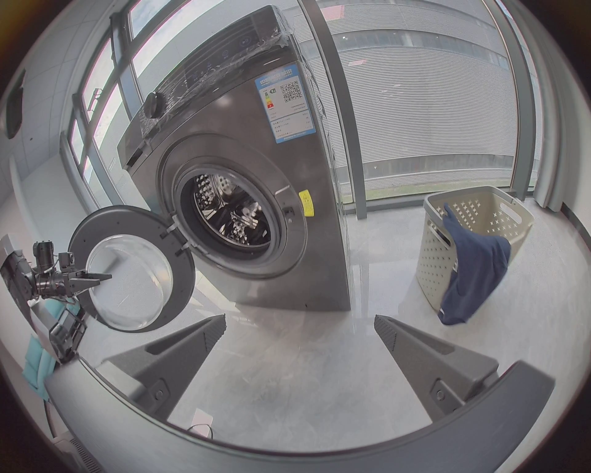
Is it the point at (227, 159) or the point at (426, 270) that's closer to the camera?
point at (227, 159)
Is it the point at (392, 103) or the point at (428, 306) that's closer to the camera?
point at (428, 306)
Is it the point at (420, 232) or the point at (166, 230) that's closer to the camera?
point at (166, 230)
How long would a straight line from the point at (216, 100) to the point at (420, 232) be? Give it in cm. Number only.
103.5
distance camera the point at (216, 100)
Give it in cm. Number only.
20.3
